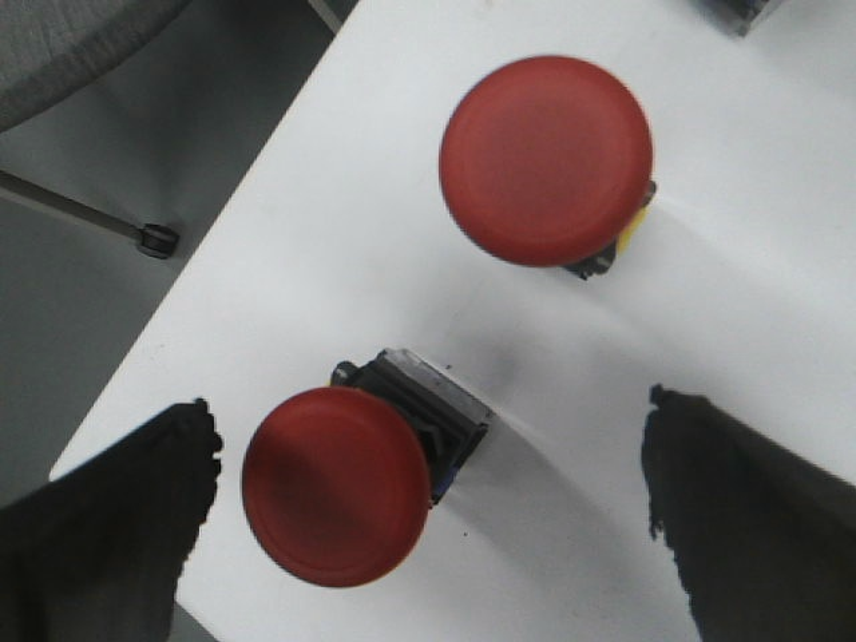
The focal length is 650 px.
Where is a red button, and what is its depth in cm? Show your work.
Location: (549, 153)
Opposite edges: (440, 161), (652, 161)
Span in the image = 652 - 440 = 212 px
True span ≈ 3.8 cm
Depth = focal length × true span / span in the image = 650 × 3.8 / 212 = 11.7 cm
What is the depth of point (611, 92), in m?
0.116
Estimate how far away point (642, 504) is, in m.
0.185
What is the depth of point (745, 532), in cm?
8.5
